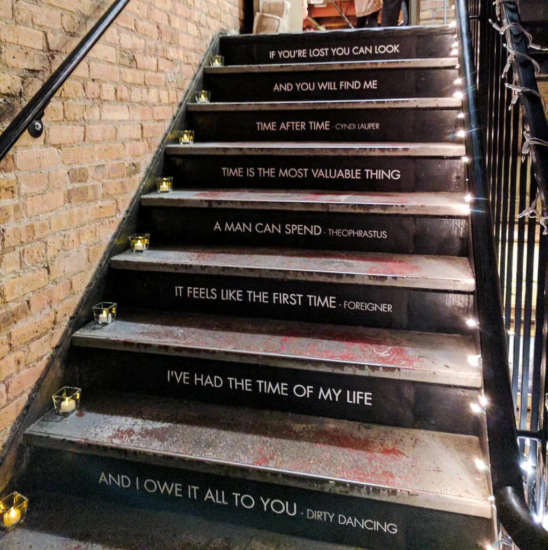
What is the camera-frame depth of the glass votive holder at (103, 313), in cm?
191.7
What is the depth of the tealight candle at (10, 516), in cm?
146.8
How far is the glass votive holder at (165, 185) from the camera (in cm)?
238.5
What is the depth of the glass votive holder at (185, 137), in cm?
258.2
